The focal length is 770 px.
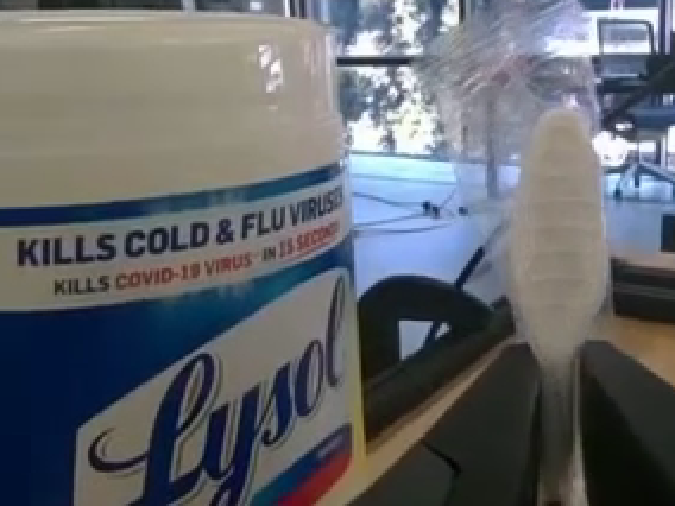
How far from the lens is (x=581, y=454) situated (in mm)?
98

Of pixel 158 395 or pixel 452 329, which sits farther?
pixel 452 329

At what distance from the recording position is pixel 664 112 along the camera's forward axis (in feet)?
12.095

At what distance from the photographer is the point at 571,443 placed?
0.101 meters

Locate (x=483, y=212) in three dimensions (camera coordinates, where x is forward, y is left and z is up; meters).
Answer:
(0.120, -0.023, 0.006)

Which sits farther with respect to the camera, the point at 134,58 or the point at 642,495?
the point at 134,58

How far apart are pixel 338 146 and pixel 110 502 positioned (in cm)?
8.9

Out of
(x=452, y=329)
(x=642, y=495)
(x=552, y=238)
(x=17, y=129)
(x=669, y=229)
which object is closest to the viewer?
(x=642, y=495)

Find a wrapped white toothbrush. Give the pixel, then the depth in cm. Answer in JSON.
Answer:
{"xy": [557, 253], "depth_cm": 10.6}

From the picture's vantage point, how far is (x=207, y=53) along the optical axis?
15.4cm

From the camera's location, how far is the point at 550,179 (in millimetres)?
110

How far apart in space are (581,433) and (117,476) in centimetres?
9.7

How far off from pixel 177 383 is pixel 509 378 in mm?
86

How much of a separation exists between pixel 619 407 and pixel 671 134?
4.020m

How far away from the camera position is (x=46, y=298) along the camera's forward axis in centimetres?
15.1

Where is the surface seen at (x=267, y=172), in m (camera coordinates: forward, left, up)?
(0.162, 0.013, 0.017)

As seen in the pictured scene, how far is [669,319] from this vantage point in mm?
536

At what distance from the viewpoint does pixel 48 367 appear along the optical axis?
154 millimetres
